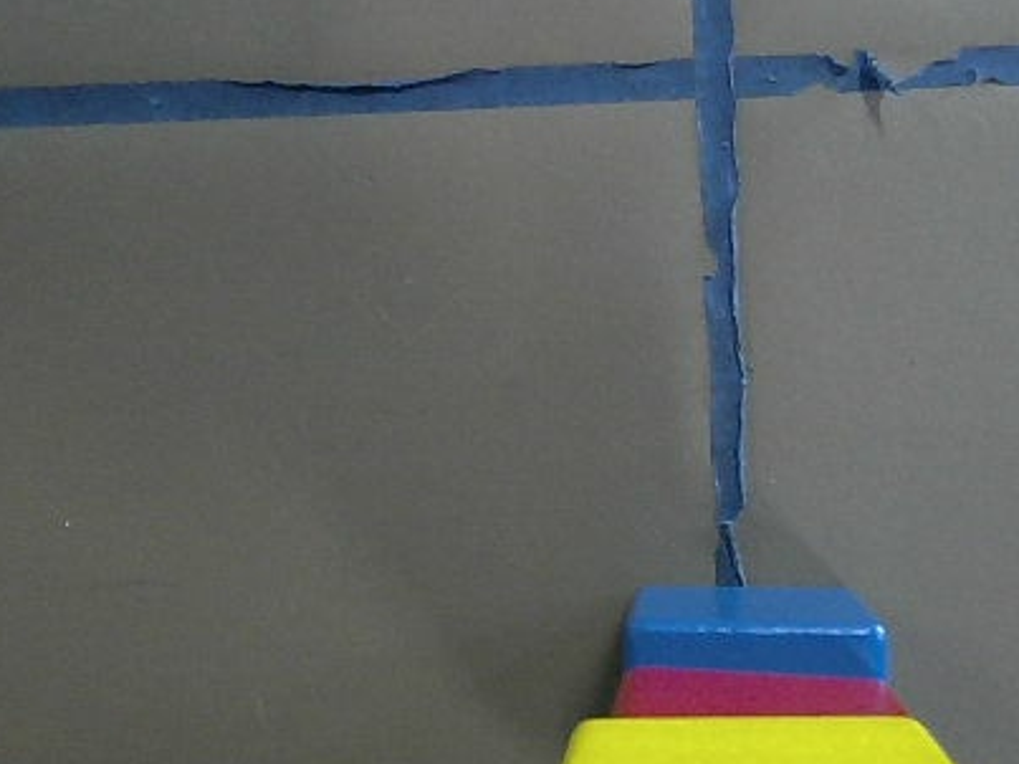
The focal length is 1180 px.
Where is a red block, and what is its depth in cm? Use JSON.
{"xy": [651, 689], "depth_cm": 20.6}
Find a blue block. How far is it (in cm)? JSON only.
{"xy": [772, 631], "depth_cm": 22.0}
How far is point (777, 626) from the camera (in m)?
0.223
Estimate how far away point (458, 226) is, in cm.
27.9
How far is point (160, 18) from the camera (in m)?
0.284
